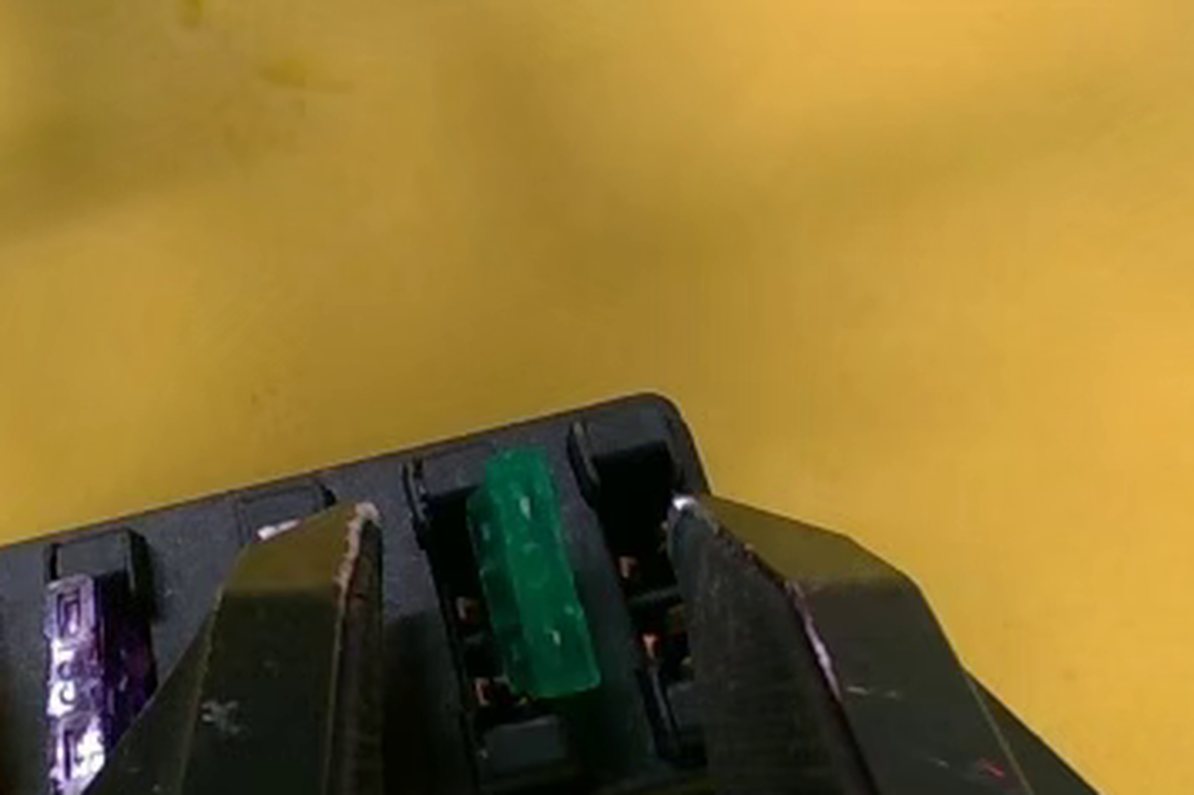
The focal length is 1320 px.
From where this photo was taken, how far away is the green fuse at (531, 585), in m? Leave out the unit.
0.107
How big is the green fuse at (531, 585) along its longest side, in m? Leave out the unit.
0.022
